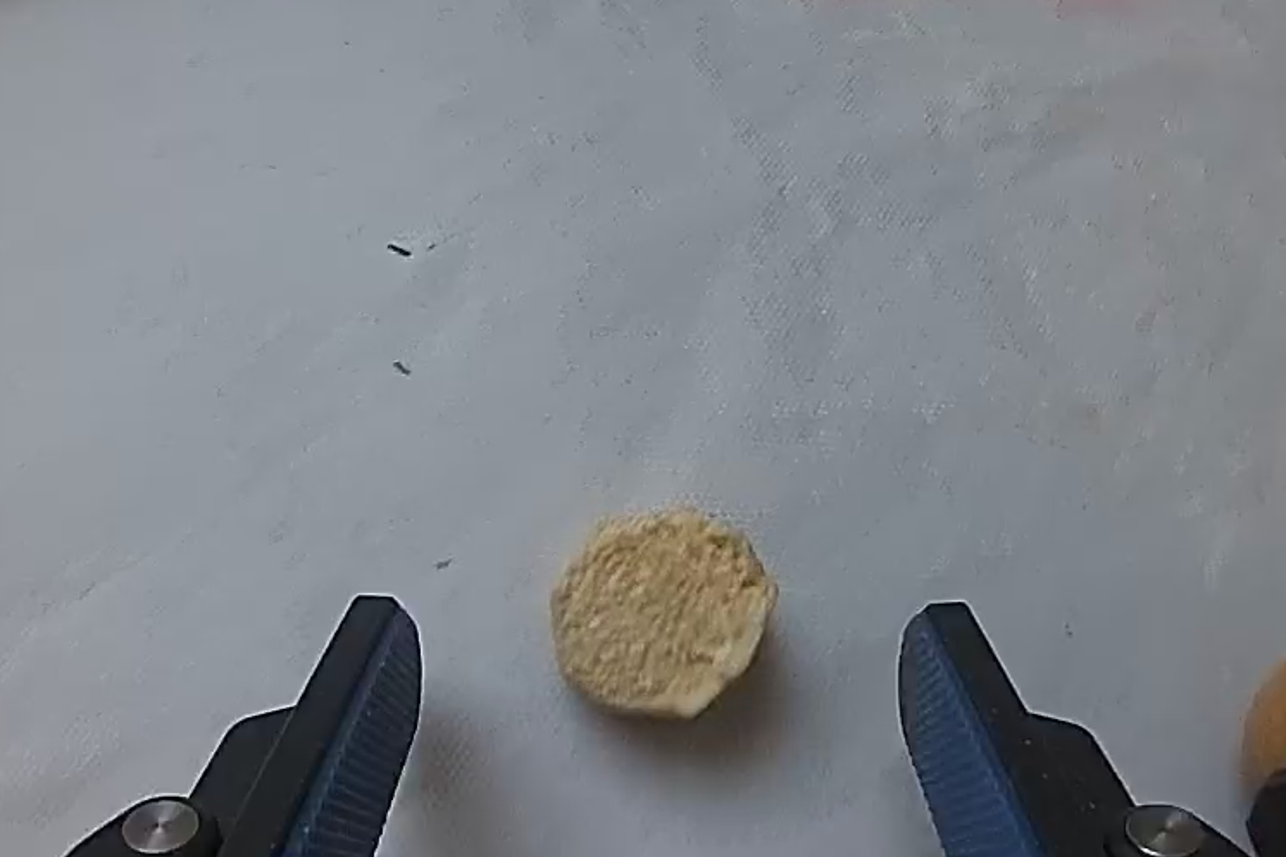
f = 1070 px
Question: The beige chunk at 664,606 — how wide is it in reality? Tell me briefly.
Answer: The beige chunk at 664,606 is approximately 0.025 m in width.

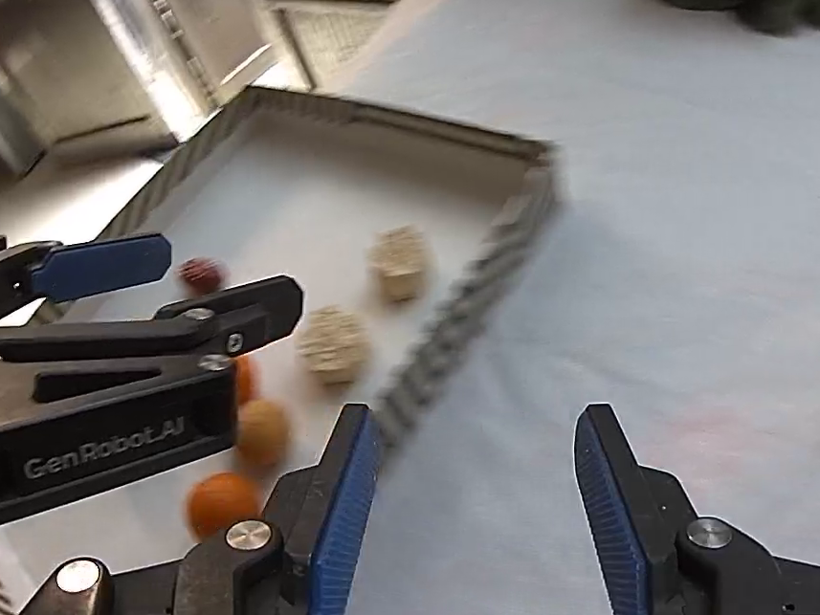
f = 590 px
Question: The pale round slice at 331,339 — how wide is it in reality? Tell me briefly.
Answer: The pale round slice at 331,339 is approximately 0.030 m in width.

